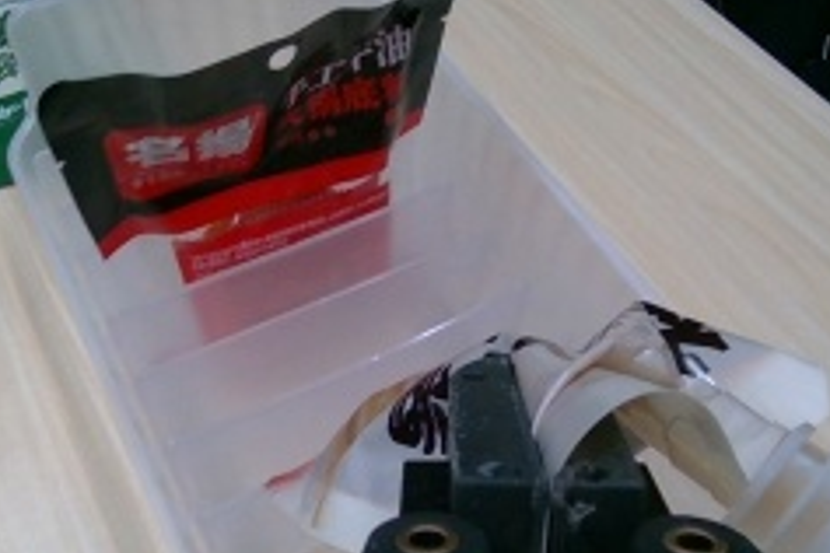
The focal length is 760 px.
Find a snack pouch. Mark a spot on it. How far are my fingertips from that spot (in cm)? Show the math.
Where the fingertips would meet: at (500, 405), depth: about 11.2 cm
Snack pouch: at (222, 159), depth: about 21.5 cm
Ahead = object depth - fingertip depth = 21.5 - 11.2 = 10.3 cm
Right of the fingertips: about -7.1 cm
Down from the fingertips: about -6.4 cm
Distance = sqrt(ahead^2 + right^2 + down^2) = sqrt(10.3^2 + (-7.1)^2 + (-6.4)^2) = 14.1 cm
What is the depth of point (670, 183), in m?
0.372
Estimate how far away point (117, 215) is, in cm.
21.4
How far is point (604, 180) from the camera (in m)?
0.369
